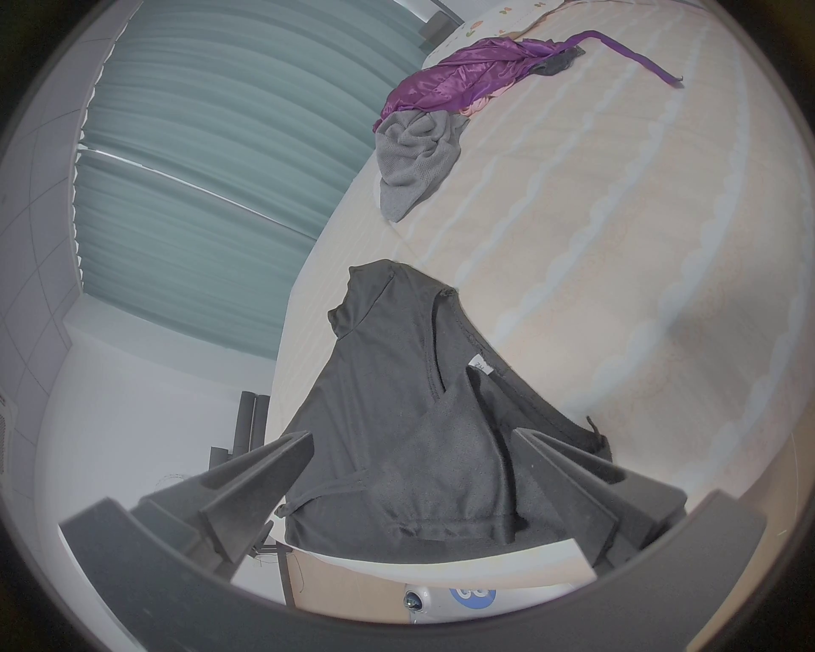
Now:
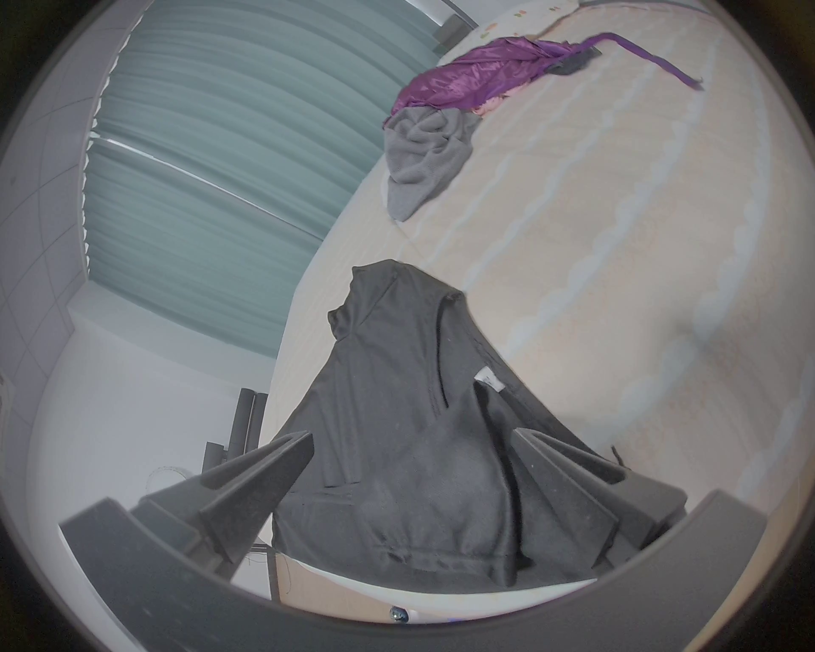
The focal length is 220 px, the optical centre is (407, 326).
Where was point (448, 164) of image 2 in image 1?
[438, 167]
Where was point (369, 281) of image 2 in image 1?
[367, 280]
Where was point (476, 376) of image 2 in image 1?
[470, 362]
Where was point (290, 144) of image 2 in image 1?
[280, 146]
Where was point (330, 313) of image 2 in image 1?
[330, 313]
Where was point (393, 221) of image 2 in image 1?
[386, 222]
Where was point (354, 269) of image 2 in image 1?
[351, 269]
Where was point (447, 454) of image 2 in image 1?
[447, 432]
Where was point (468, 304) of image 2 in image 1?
[460, 299]
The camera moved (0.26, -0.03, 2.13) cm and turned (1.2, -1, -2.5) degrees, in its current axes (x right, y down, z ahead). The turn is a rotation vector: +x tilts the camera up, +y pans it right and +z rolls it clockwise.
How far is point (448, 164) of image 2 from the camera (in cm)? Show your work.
Match in image 1: (438, 167)
Lens distortion: too large to triangulate
Depth ≈ 26.8 cm
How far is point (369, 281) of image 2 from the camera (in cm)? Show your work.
Match in image 1: (367, 280)
Lens distortion: small
With the camera's turn undone = (367, 280) rotated by (-1.2, 1, 2.5) degrees = (373, 283)
Parallax in x = 373 − 369 = 4 px, too small to triangulate
Depth ≈ 36.7 cm
